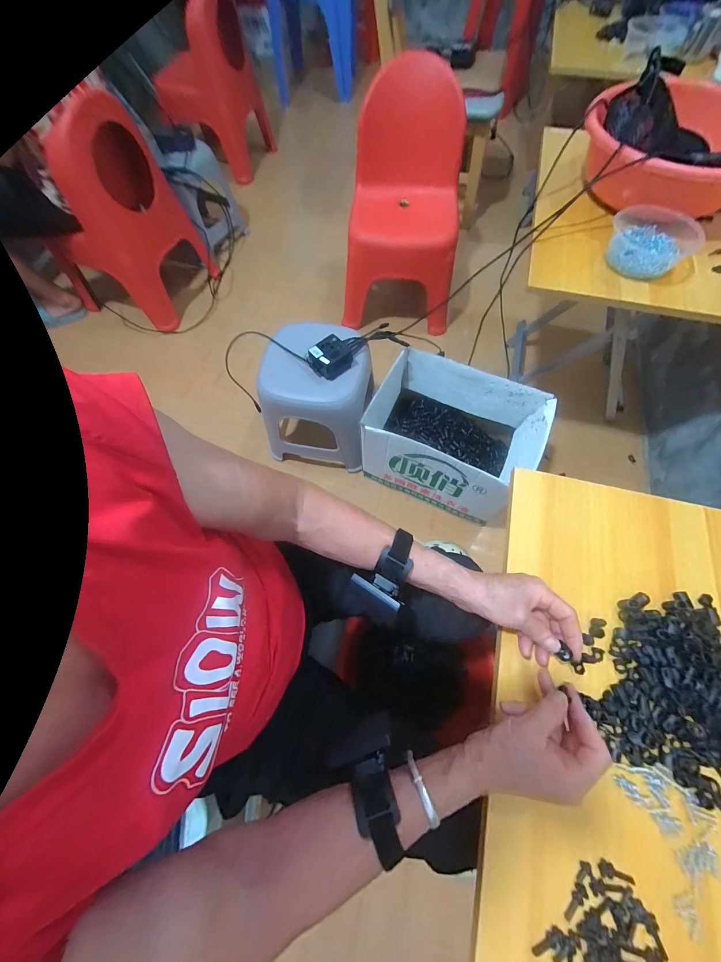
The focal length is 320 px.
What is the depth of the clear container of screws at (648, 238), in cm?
59.6
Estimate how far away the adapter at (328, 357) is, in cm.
76.2
